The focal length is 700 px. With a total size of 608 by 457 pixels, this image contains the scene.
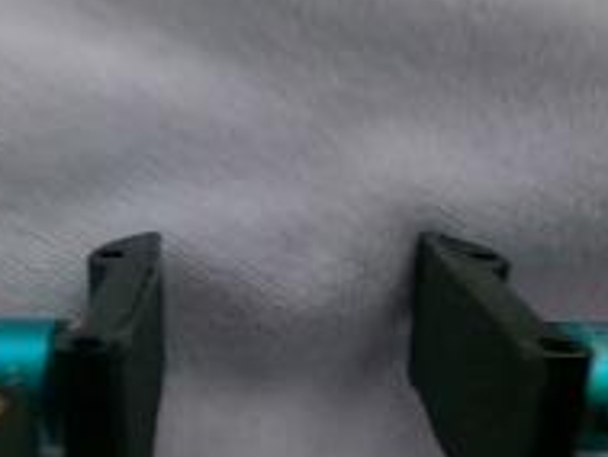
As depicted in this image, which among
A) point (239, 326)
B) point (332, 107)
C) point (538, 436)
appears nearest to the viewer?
point (538, 436)

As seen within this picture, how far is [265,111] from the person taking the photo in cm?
12.0

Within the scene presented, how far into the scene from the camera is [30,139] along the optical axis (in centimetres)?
10.5

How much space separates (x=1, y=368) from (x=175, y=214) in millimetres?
38

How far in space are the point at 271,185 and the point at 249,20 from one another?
33 millimetres

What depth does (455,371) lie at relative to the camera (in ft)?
0.291

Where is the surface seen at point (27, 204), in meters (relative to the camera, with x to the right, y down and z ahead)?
(-0.042, -0.004, 0.103)

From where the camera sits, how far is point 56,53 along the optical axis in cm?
11.5

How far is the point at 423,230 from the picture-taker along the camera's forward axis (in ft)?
0.369

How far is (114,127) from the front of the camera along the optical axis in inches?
4.29

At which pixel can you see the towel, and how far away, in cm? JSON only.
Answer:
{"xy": [217, 114], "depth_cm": 11.7}

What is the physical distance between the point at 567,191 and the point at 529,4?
0.037m

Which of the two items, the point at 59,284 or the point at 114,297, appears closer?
the point at 114,297

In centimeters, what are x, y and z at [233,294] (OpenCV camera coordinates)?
(-1.0, 0.9, 9.7)

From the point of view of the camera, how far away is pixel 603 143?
0.397 feet

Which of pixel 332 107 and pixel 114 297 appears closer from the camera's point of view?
pixel 114 297

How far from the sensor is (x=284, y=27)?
0.410ft
